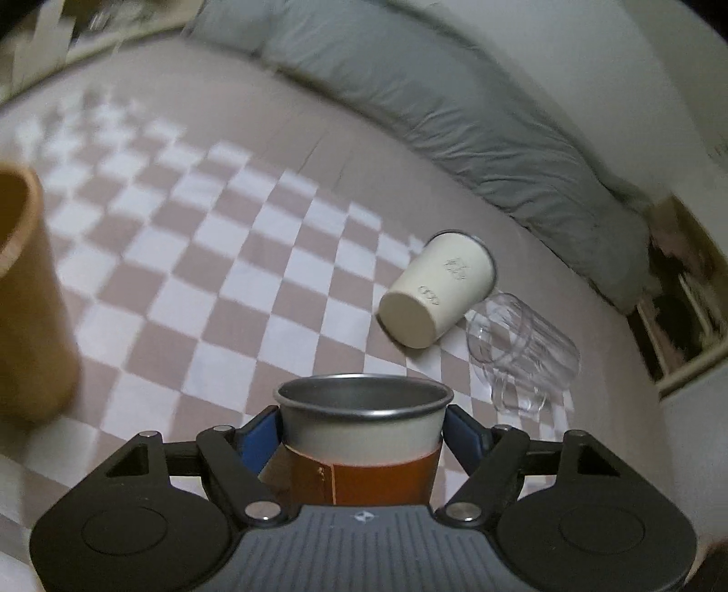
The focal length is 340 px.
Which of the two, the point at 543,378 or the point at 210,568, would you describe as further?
the point at 543,378

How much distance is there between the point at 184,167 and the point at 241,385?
21.1 cm

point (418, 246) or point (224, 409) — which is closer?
point (224, 409)

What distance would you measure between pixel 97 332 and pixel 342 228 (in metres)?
0.242

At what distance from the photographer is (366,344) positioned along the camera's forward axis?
0.895 ft

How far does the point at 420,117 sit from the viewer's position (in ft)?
2.424

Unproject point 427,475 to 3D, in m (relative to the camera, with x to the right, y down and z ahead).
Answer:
(0.025, 0.056, 0.124)

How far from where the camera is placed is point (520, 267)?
76.4cm

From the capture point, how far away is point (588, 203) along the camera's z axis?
1003mm

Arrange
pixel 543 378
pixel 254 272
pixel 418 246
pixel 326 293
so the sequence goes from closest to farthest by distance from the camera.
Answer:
1. pixel 254 272
2. pixel 326 293
3. pixel 543 378
4. pixel 418 246

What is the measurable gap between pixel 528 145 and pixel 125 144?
1.082 m

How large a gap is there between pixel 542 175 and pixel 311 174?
2.682 ft

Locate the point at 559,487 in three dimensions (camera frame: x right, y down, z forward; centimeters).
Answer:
(4.4, 3.5, 6.2)

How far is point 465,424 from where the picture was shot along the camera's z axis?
0.120 meters

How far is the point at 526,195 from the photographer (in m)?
0.907

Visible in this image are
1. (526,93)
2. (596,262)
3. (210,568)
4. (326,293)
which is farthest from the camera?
(596,262)

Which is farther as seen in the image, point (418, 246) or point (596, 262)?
point (596, 262)

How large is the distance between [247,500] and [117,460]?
0.044 metres

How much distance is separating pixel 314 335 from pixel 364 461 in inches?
5.90

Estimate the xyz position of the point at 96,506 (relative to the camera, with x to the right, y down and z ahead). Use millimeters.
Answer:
(-58, 37, 49)

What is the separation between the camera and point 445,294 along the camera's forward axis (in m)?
0.265

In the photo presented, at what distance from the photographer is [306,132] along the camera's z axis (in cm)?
55.8

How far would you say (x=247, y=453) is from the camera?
0.345 ft
